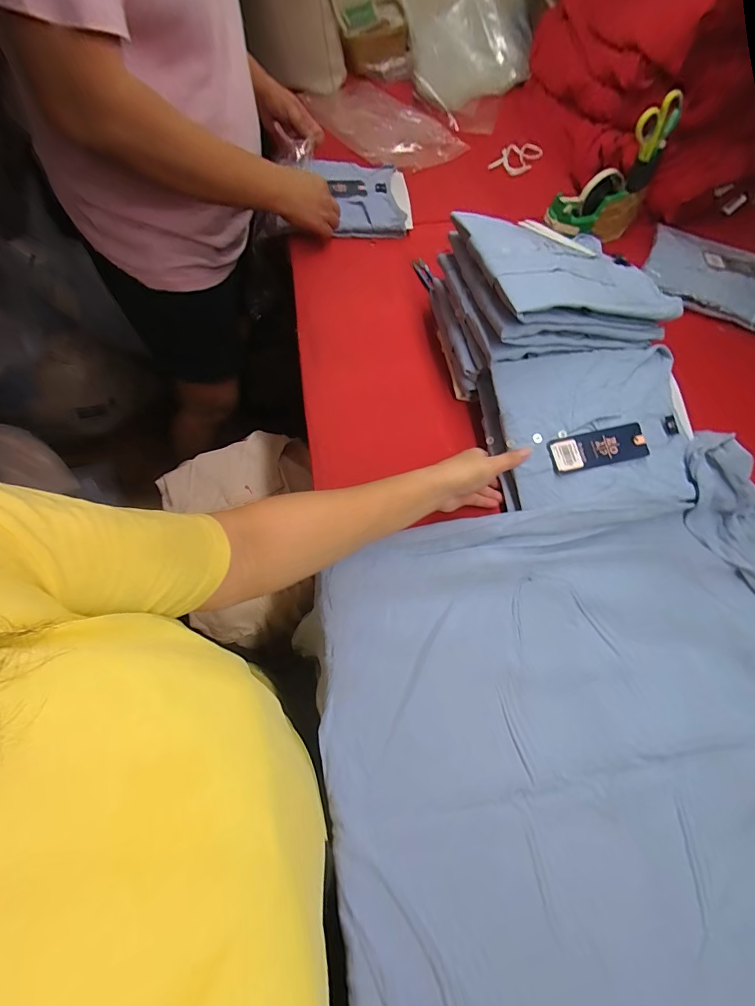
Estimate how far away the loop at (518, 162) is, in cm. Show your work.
Edges: (488, 168), (542, 150)
Actual size across the view ≈ 13.4 cm
Apparent size = √((542 - 488)² + (168 - 150)²) = 57 px
Focal length ≈ 390 px
Distance = focal length · actual size / apparent size = 390 · 13.4 / 57 = 91.7 cm
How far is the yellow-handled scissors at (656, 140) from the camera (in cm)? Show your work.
Edges: (677, 88), (628, 192)
Actual size across the view ≈ 19.9 cm
Apparent size = √((677 - 628)² + (192 - 88)²) = 115 px
Distance = focal length · actual size / apparent size = 390 · 19.9 / 115 = 67.5 cm
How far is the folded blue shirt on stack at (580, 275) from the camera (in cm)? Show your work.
Edges: (454, 226), (683, 309)
Actual size across the view ≈ 32.5 cm
Apparent size = √((683 - 454)² + (309 - 226)²) = 244 px
Distance = focal length · actual size / apparent size = 390 · 32.5 / 244 = 51.9 cm
